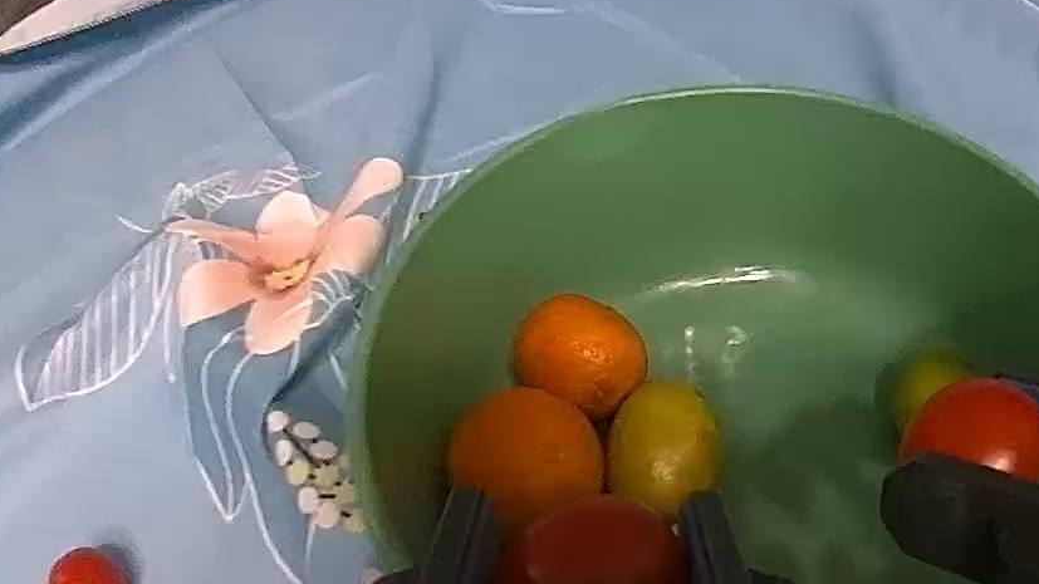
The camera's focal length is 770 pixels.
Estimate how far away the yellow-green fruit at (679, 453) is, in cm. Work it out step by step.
Actual span ≈ 3.3 cm
Edges: (612, 422), (718, 471)
Span in the image = sqrt((718 - 612)^2 + (471 - 422)^2) = 117 px
Distance = focal length * actual span / span in the image = 770 * 3.3 / 117 = 21.7 cm
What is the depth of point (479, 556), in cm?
10.0
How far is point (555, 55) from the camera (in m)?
0.389
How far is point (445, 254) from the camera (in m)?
0.210
